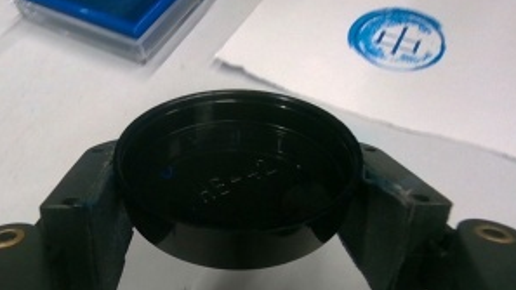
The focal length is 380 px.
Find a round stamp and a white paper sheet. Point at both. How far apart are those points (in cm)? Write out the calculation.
Round stamp: pixel (395, 35), depth ≈ 17.8 cm
White paper sheet: pixel (492, 98), depth ≈ 15.5 cm
Gap in the image plane ≈ 4.6 cm
Depth gap = 17.8 − 15.5 = 2.3 cm
Distance = √(gap in the image plane² + depth gap²) = √(4.6² + 2.3²) = 5.1 cm
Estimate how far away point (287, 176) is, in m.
0.09
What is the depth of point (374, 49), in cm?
17.5
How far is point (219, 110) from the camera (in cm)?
9.3
